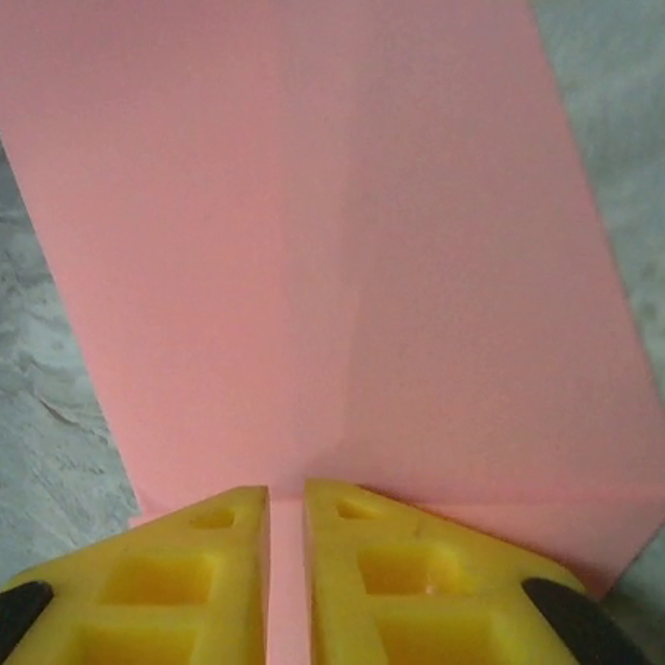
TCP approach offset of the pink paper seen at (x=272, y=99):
2 centimetres
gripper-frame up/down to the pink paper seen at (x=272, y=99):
up 6 centimetres
